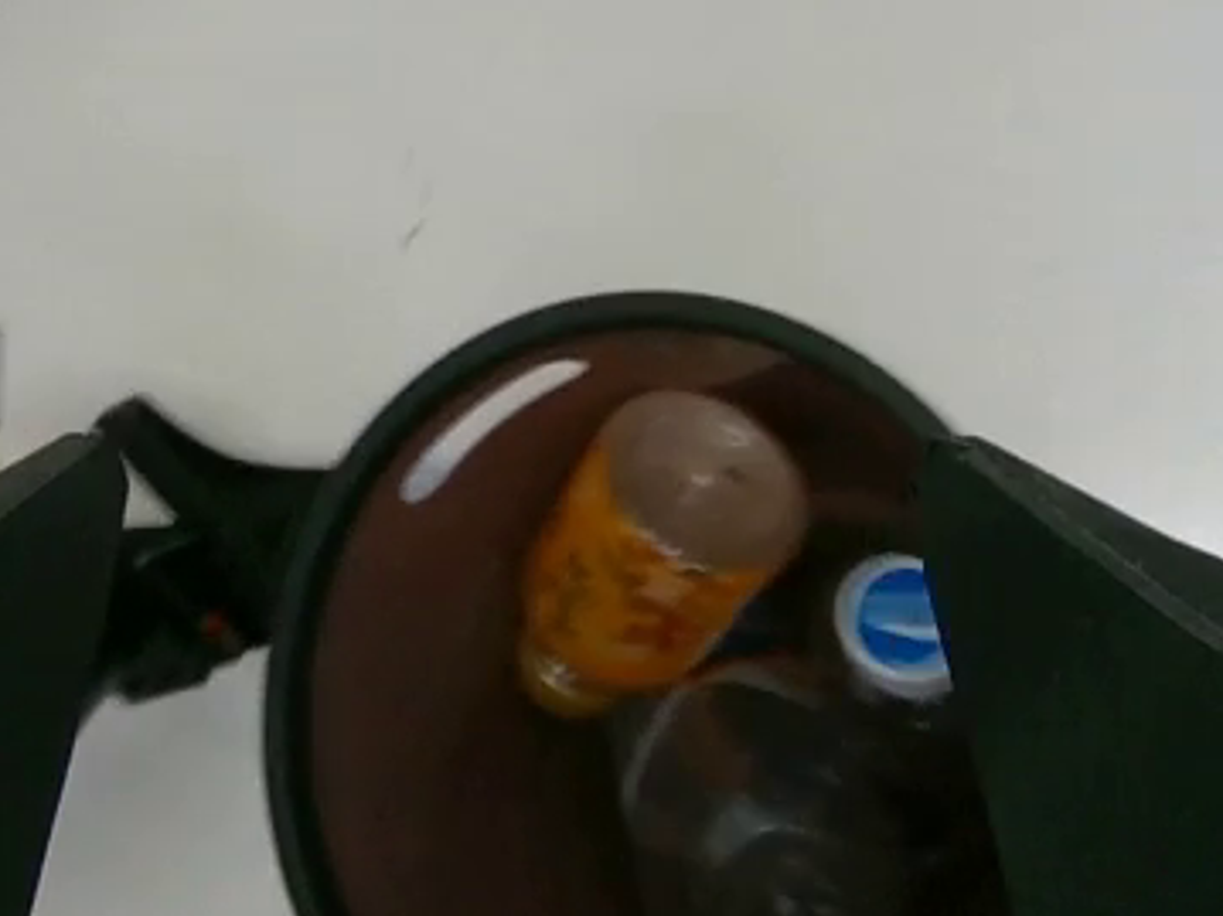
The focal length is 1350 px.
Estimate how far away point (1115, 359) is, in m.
0.512
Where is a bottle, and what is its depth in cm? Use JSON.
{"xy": [676, 512], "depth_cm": 37.1}
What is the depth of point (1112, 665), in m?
0.100
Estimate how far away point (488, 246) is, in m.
0.631
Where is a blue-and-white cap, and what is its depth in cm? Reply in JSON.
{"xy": [880, 611], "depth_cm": 31.8}
